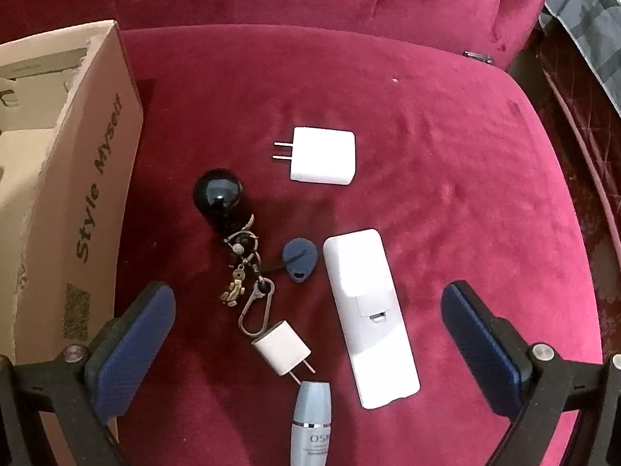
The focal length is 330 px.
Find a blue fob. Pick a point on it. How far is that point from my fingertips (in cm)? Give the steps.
Where the fingertips would meet: at (313, 278), depth: about 12.9 cm
Blue fob: at (300, 260), depth: about 23.8 cm
Forward = object depth - fingertip depth = 23.8 - 12.9 = 10.9 cm
Right of the fingertips: about -0.9 cm
Down from the fingertips: about 1.7 cm
Total distance = sqrt(forward^2 + right^2 + down^2) = sqrt(10.9^2 + (-0.9)^2 + 1.7^2) = 11.1 cm
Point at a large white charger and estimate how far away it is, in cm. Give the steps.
Position in the image: (324, 162)
Edges: (313, 182), (317, 128)
Apparent size = sqrt((317 - 313)^2 + (182 - 128)^2) = 54 px
Actual size: about 4.5 cm
Distance = focal length * actual size / apparent size = 330 * 4.5 / 54 = 27.5 cm
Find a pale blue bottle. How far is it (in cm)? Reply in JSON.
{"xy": [311, 435], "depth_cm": 16.7}
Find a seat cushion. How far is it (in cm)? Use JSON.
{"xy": [448, 151], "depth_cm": 30.8}
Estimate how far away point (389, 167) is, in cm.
28.8
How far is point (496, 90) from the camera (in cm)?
37.8
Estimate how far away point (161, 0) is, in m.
0.345
